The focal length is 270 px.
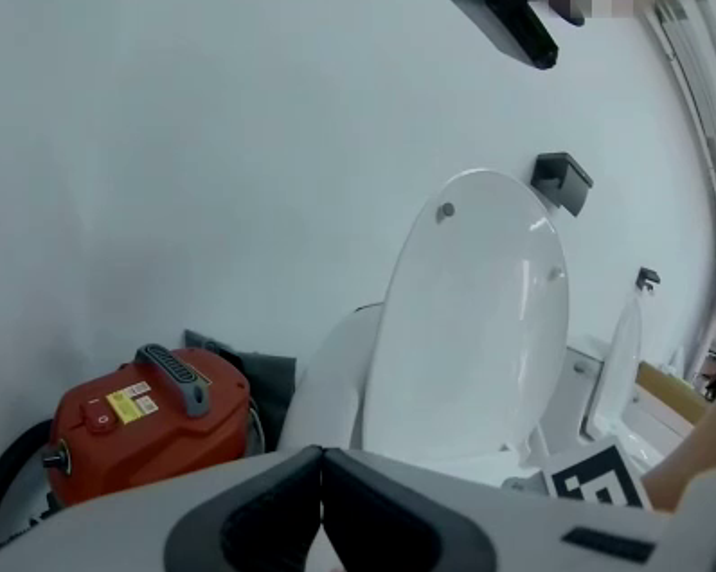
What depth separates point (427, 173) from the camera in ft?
2.07

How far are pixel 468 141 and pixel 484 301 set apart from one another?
0.51m

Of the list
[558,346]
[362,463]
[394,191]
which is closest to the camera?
[362,463]

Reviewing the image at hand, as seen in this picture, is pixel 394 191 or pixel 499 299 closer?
pixel 499 299

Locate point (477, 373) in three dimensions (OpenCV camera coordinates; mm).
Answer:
(163, 113, 343)

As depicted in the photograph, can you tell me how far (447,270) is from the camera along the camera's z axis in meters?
0.30

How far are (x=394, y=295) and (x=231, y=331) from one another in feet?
1.49

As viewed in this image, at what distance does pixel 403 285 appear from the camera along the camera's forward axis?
0.879 feet

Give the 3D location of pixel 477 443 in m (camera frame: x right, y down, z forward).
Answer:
(0.184, 0.228, 0.354)

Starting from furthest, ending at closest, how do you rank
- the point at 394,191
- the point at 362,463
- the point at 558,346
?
the point at 394,191 → the point at 558,346 → the point at 362,463

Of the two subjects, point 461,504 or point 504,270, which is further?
point 504,270

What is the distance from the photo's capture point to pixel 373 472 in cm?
7.8

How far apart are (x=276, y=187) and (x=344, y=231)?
173 millimetres

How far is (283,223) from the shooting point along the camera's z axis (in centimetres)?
55.5

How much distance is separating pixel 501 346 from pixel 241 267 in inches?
19.68

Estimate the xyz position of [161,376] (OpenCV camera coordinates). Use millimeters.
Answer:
(-248, 112, 277)

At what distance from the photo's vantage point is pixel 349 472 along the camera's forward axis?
7.8 cm

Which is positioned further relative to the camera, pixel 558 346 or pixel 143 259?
pixel 143 259

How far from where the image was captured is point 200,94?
43.5 centimetres

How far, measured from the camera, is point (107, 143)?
15.31 inches

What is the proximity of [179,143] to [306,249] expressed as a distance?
0.34m

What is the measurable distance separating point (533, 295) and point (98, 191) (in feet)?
2.67

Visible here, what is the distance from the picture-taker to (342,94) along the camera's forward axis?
1.726 feet
